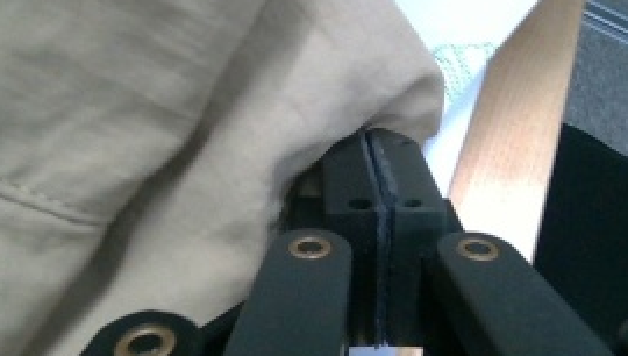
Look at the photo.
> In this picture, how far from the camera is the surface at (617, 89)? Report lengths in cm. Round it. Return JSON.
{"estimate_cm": 105}
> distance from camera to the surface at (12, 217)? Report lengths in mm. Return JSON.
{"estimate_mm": 99}
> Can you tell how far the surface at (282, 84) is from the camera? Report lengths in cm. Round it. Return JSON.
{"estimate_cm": 10}
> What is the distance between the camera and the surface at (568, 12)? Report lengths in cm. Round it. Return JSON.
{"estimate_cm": 18}
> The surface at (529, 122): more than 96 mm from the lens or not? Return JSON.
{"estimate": true}
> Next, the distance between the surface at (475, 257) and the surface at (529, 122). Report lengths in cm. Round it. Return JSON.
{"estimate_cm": 10}
